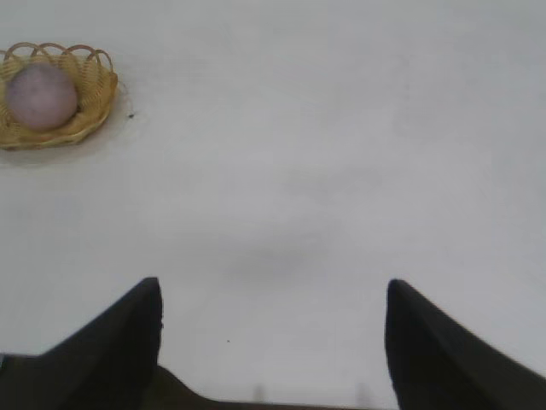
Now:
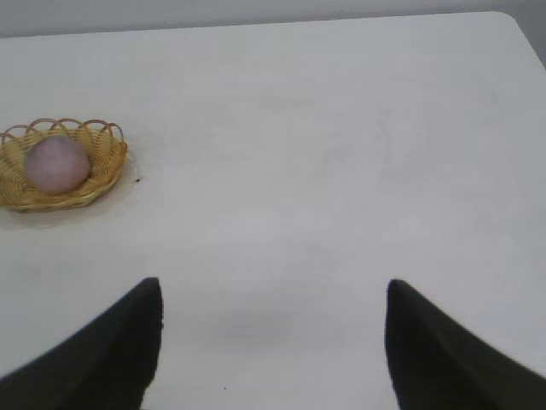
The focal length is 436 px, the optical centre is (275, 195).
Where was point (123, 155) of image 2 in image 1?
[113, 88]
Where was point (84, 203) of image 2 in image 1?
[74, 141]
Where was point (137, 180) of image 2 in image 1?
[130, 116]
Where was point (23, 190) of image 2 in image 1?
[7, 125]
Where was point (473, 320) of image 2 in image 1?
[487, 278]
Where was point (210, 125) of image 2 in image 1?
[209, 54]
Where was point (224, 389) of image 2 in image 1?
[226, 342]
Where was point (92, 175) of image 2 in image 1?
[81, 109]
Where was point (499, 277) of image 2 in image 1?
[518, 232]
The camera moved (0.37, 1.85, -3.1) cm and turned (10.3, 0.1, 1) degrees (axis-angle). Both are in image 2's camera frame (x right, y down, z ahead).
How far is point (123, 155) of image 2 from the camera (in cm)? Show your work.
Same point in image 1: (113, 88)
Lens distortion: small
Corrected for the turn = (113, 88) rotated by (-10.3, -0.1, -1) degrees = (115, 171)
Parallax in y = 171 - 155 = 16 px
Pixels from centre = 171 - 195 = -24 px
Depth = (focal length * move down - pixels from centre * move ahead) / parallax = (436 * 1.85 - (-24) * (-3.1)) / 16 = (806.6 - 74.4) / 16 = 732.2 / 16 = 45.8 cm
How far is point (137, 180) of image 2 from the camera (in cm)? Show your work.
Same point in image 1: (130, 116)
Lens distortion: small
Corrected for the turn = (130, 116) rotated by (-10.3, -0.1, -1) degrees = (131, 198)
Parallax in y = 198 - 180 = 18 px
Pixels from centre = 198 - 195 = 3 px
Depth = (focal length * move down - pixels from centre * move ahead) / parallax = (436 * 1.85 - 3 * (-3.1)) / 18 = (806.6 - (-9.3)) / 18 = 815.9 / 18 = 45.3 cm
